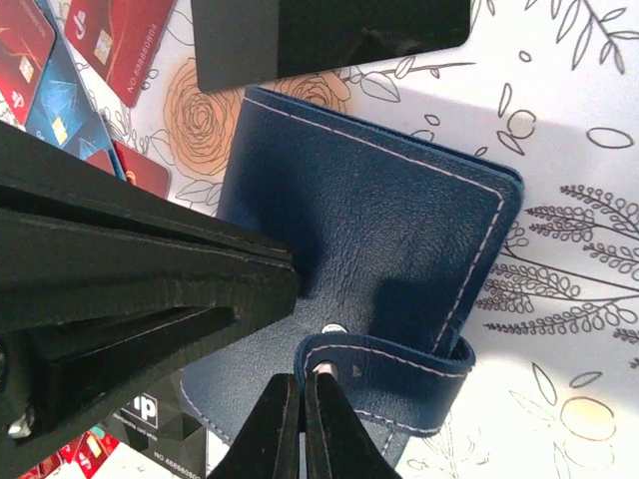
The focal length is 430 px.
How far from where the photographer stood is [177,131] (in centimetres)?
15.0

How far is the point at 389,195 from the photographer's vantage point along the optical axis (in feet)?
0.32

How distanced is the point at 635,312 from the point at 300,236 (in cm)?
7.5

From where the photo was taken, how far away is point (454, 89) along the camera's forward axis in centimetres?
10.1

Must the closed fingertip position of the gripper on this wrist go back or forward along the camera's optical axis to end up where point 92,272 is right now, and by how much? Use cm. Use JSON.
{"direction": "back", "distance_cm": 2.6}

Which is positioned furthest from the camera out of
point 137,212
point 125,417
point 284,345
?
point 125,417

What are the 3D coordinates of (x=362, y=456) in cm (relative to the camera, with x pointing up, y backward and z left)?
(-3.0, -5.8, -0.6)

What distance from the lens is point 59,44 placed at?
0.579ft

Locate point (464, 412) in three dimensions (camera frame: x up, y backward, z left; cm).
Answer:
(-4.5, -11.2, -3.8)

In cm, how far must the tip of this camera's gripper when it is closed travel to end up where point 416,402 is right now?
2.5

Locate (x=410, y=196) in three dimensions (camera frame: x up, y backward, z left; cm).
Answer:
(1.0, -9.5, -2.0)

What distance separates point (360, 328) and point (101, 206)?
64 mm

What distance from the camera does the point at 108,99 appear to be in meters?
0.17

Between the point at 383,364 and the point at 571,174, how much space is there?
57 millimetres

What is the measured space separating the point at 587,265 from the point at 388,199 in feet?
0.14

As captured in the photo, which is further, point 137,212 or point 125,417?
point 125,417

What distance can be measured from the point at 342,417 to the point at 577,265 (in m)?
0.06

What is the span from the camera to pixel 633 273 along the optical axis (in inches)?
3.53

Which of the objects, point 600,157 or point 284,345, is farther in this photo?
point 284,345

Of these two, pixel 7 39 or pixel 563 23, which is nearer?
pixel 563 23

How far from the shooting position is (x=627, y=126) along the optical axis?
8.6 centimetres

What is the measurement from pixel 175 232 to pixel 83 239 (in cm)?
2.2

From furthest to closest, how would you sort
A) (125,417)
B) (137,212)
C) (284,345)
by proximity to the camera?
1. (125,417)
2. (284,345)
3. (137,212)

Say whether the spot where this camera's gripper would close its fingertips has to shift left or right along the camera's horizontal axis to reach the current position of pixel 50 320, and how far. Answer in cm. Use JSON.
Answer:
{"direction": "left", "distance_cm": 4.2}

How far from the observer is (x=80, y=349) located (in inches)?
3.90

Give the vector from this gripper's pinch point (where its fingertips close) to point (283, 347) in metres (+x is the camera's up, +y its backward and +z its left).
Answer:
(0.005, -0.022, 0.007)

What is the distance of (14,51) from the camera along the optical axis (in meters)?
0.20
